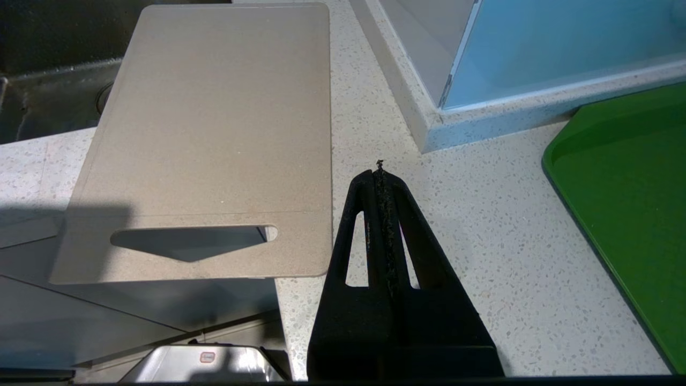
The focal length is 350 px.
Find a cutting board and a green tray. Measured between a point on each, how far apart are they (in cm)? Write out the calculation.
Cutting board: at (208, 162), depth ≈ 35.4 cm
Green tray: at (615, 153), depth ≈ 35.7 cm
Offset in the image plane ≈ 42.2 cm
Depth offset = 35.7 - 35.4 = 0.3 cm
Distance = sqrt(offset in the image plane^2 + depth offset^2) = sqrt(42.2^2 + 0.3^2) = 42.2 cm
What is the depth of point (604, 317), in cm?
27.7
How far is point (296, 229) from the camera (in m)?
0.319
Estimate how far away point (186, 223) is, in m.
0.322
